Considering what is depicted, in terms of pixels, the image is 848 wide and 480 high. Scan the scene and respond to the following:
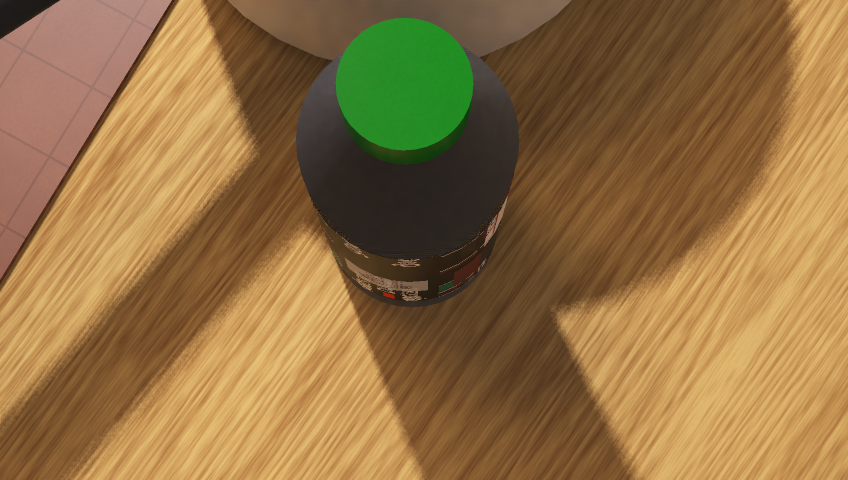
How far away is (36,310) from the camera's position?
45.0 centimetres

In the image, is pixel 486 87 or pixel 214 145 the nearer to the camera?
pixel 486 87

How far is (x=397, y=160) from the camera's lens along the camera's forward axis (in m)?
0.306

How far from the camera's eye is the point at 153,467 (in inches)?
17.35

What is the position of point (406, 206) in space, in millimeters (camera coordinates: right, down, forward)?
(-4, -8, 327)

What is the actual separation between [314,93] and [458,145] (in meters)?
0.046

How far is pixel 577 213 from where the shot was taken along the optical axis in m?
0.455

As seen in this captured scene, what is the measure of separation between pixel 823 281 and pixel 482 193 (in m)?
0.166

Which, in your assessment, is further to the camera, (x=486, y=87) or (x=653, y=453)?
(x=653, y=453)

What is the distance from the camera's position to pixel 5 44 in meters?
0.464

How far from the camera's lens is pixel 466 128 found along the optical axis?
12.54 inches

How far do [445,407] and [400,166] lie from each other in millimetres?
147

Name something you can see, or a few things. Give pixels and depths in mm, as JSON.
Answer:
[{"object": "bottle", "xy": [408, 161], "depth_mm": 307}]

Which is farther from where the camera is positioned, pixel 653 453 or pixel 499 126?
pixel 653 453

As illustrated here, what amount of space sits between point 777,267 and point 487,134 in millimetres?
163

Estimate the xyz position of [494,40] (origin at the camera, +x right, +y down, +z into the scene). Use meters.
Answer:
(0.023, -0.065, 0.450)

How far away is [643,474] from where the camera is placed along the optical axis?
0.440 m

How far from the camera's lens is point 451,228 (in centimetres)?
33.8
